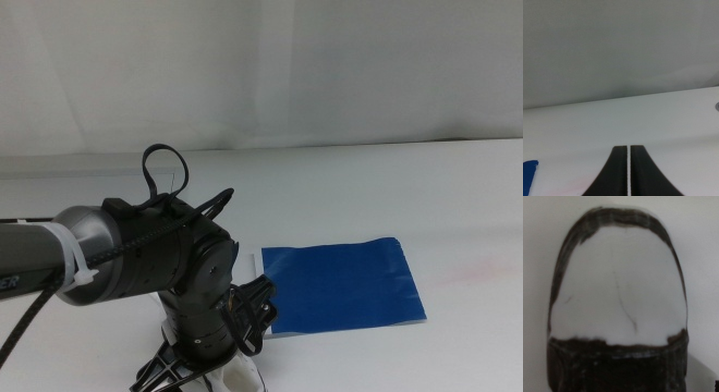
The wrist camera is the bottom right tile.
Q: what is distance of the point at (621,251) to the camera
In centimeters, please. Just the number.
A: 9
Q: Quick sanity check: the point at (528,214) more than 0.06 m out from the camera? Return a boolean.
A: true
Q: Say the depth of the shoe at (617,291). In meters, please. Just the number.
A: 0.09
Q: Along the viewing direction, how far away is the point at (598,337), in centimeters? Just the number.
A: 8
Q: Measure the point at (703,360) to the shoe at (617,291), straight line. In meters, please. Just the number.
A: 0.07
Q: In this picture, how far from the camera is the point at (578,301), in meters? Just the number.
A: 0.09
